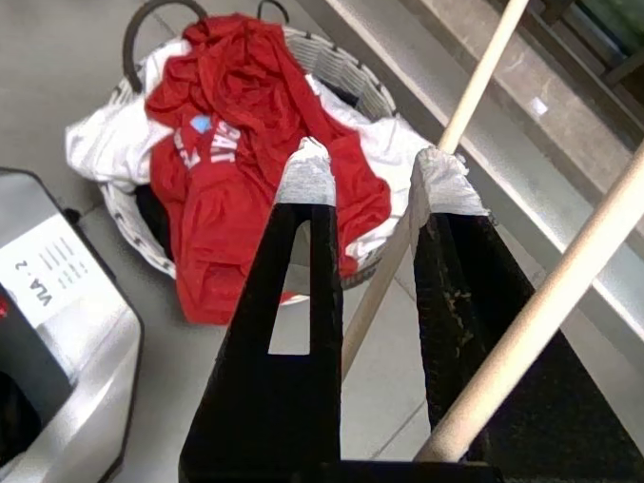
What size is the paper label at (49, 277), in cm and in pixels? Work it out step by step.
Actual size ≈ 10.0 cm
Edge pixels: (14, 303), (88, 251)
Apparent size = √((88 - 14)² + (303 - 251)²) = 90 px
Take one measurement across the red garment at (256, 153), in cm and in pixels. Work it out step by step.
Actual size ≈ 22.5 cm
Edge pixels: (157, 194), (336, 122)
Apparent size = √((336 - 157)² + (194 - 122)²) = 193 px
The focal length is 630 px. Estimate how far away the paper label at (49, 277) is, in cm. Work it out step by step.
Distance from the camera = focal length × actual size / apparent size = 630 × 10.0 / 90 = 70.0 cm
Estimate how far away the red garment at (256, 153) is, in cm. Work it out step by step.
Distance from the camera = focal length × actual size / apparent size = 630 × 22.5 / 193 = 73.4 cm
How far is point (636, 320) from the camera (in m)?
1.053
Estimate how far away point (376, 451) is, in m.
0.986
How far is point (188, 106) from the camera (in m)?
0.705
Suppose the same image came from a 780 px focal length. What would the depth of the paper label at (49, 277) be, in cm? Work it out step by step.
Distance from the camera = focal length × actual size / apparent size = 780 × 10.0 / 90 = 86.7 cm
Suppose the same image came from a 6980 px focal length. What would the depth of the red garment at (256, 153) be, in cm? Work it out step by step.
Distance from the camera = focal length × actual size / apparent size = 6980 × 22.5 / 193 = 813.7 cm
